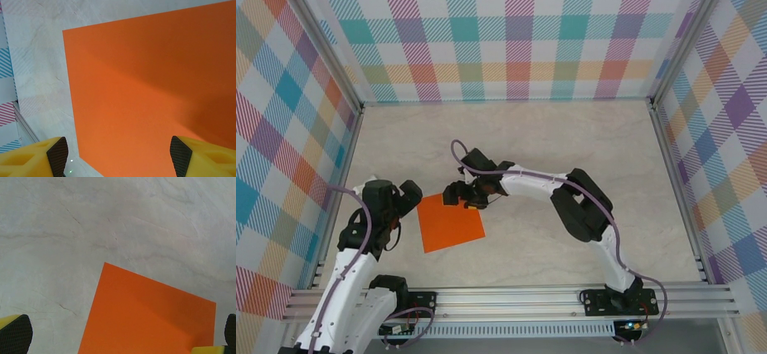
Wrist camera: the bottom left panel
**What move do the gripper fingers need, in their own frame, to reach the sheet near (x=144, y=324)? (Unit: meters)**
Right: 0.023 meters; down: 0.124 meters; forward: 0.116 meters

